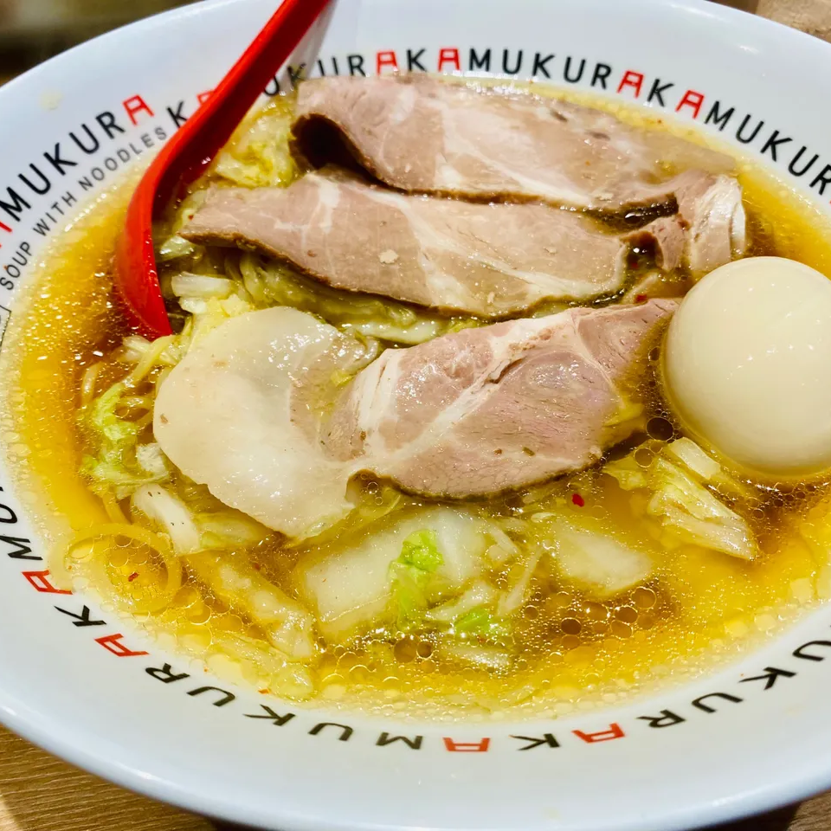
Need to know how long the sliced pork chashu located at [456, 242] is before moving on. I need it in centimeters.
Approx. 13.2 cm
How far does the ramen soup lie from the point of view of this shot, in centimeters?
Approx. 20.1 cm
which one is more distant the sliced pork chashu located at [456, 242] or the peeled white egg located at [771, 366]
The sliced pork chashu
